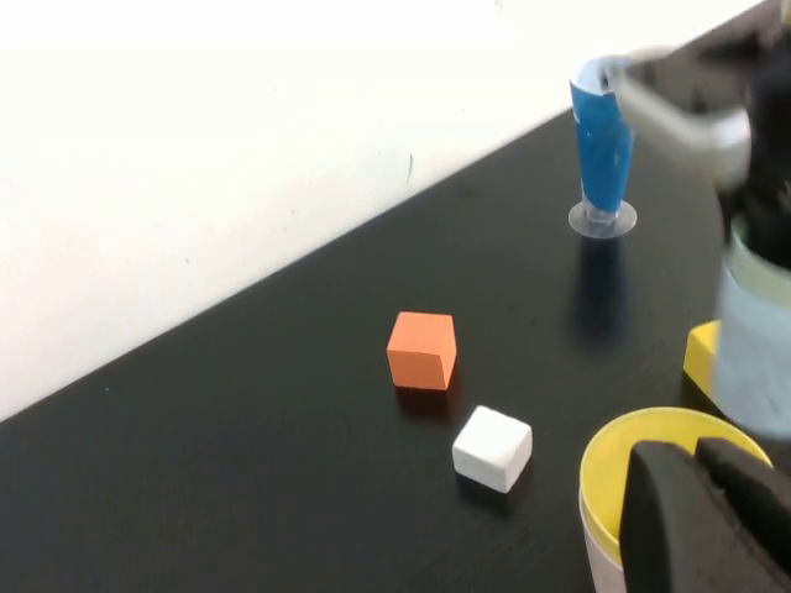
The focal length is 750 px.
Operator: Would a depth camera at this viewpoint give the yellow cup a greater depth reading than the orange cube at pixel 422,346?
Robot: no
Operator: In standard image coordinates, is the x value of the yellow cup greater than half the image width?
Robot: yes
Operator: If a horizontal line swept up the image from its bottom edge, which would it touch first, the white cube at pixel 492,447 or the orange cube at pixel 422,346?
Robot: the white cube
Operator: Suppose the picture is mirrored top-to-bottom. Is the white cube at pixel 492,447 then to the left or right of the yellow cup?
Robot: left
Operator: If the yellow cup and the orange cube at pixel 422,346 swapped places, would the yellow cup look smaller to the camera afterward?
Robot: yes
